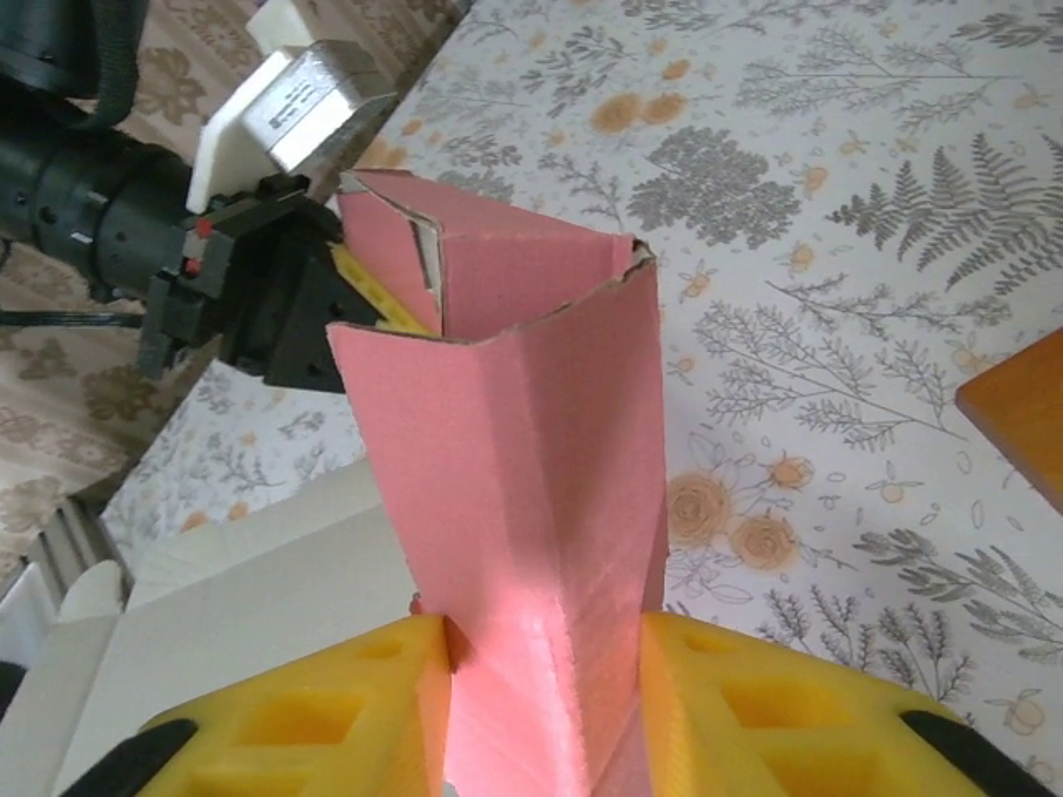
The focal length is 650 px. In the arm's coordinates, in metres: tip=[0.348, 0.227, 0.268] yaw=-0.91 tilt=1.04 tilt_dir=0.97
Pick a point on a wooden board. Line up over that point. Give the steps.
Wooden board: at (1014, 402)
Going straight down, the gripper lands at: (544, 645)
Offset right in the image ≈ 0.118 m
Offset up in the image ≈ 0.121 m
Image right, in the arm's axes = (cos(yaw), sin(yaw)) = (cos(-0.91), sin(-0.91)) = (0.614, -0.790)
Image up, in the arm's axes = (-sin(yaw), cos(yaw)) = (0.790, 0.614)
Move = offset right × image right + offset up × image up = 0.118 × (0.614, -0.790) + 0.121 × (0.790, 0.614) = (0.168, -0.019) m
Target = tip + move = (0.348, 0.227) + (0.168, -0.019) = (0.516, 0.208) m
Distance to move = √(0.168² + (-0.019)²) = 0.169 m
Lined up before the move (within 0.02 m)? 0.169 ≥ 0.02, so no
